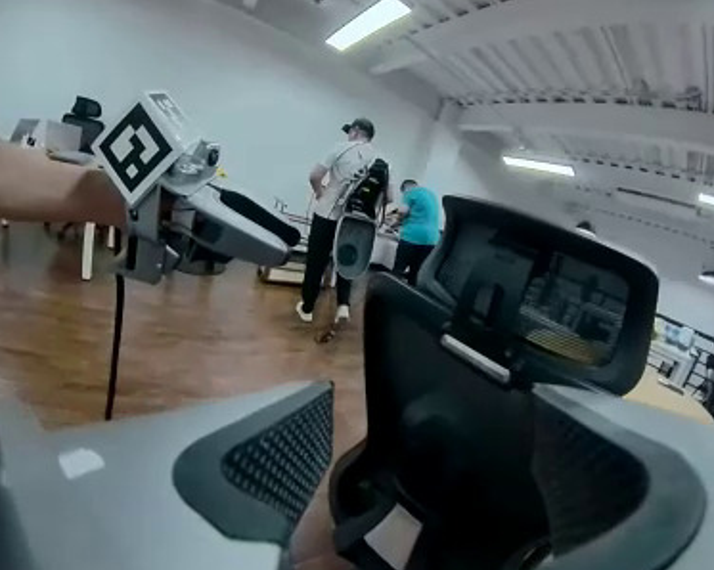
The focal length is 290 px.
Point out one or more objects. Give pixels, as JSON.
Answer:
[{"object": "chair", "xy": [487, 421]}]

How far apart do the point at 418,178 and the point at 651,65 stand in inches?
136.02

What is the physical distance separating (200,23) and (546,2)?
3.44 m

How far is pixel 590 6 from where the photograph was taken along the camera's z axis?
878 mm

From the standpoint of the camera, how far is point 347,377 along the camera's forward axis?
1946 mm

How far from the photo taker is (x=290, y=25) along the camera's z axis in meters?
2.67

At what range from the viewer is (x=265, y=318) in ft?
7.70

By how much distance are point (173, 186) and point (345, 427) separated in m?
1.55

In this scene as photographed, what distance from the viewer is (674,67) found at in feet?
3.18

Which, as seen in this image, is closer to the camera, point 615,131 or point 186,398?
point 186,398

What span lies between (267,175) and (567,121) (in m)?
3.68

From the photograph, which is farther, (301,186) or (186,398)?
(301,186)

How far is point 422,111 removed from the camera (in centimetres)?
383.3

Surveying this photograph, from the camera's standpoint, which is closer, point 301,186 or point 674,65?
point 674,65

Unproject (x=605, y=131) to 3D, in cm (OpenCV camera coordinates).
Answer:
(253.5, -157.9, 200.2)

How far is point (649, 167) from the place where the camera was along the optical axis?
2.64m

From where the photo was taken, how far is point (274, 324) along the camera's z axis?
2.31m

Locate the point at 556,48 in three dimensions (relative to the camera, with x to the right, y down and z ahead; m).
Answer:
(1.686, -2.124, 1.643)
